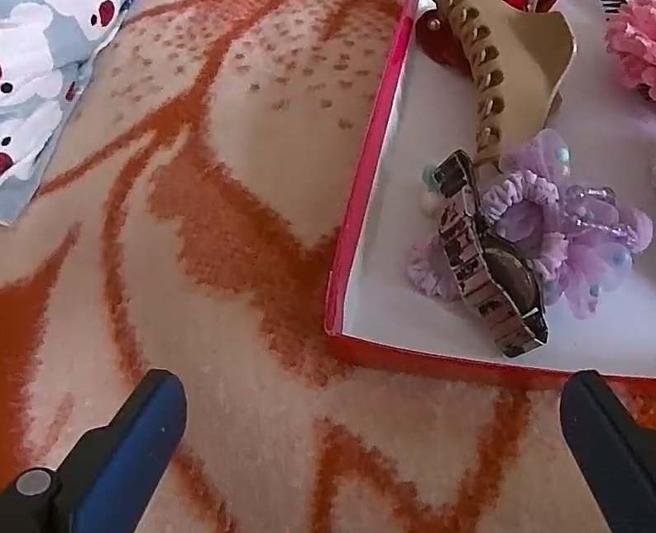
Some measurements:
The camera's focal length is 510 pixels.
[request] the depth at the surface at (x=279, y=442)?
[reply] around 16.4 cm
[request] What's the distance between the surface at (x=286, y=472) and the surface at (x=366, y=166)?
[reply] around 12.0 cm
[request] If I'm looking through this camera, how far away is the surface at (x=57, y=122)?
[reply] around 29.2 cm
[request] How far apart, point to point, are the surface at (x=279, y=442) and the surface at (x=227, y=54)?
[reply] around 23.4 cm
